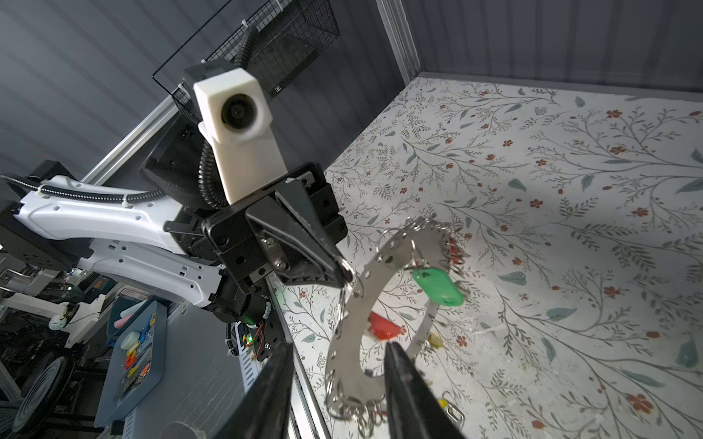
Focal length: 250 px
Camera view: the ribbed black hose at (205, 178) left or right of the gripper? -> left
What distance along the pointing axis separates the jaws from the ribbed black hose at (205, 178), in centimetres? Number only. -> 14.2
